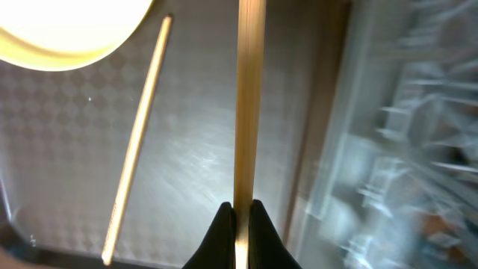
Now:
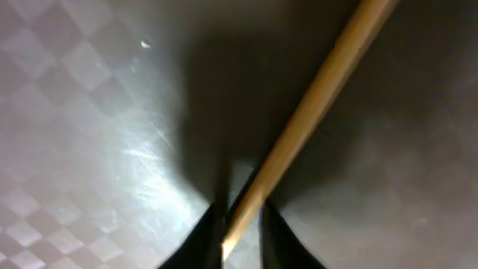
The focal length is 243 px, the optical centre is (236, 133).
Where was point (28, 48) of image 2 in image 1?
[51, 107]
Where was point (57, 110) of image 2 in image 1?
[62, 129]
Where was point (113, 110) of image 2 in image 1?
[83, 126]
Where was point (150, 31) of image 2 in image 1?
[90, 94]
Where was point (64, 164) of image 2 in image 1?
[67, 152]
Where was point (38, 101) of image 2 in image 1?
[55, 126]
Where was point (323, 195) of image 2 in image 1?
[175, 153]
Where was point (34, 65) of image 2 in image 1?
[53, 112]
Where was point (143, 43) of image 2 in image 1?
[88, 99]
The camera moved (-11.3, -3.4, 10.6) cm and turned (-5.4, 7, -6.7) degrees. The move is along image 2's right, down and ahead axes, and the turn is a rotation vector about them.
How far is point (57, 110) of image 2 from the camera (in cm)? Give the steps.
Same point in image 1: (62, 129)
Lens distortion: small
Without the rotation = (62, 129) rotated by (5.4, -7, 6.7) degrees = (14, 80)
Parallax in x = 14 - 57 = -43 px
Pixels from centre = 14 - 236 = -222 px
Depth = (focal length * move right - pixels from centre * move ahead) / parallax = (243 * (-11.3) - (-222) * 10.6) / (-43) = (-2745.9 - (-2353.2)) / (-43) = -392.7 / (-43) = 9.1 cm
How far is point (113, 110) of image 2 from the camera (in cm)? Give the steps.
Same point in image 1: (83, 126)
Lens distortion: small
Without the rotation = (83, 126) rotated by (5.4, -7, 6.7) degrees = (39, 80)
Parallax in x = 39 - 113 = -74 px
Pixels from centre = 39 - 236 = -197 px
Depth = (focal length * move right - pixels from centre * move ahead) / parallax = (243 * (-11.3) - (-197) * 10.6) / (-74) = (-2745.9 - (-2088.2)) / (-74) = -657.7 / (-74) = 8.9 cm
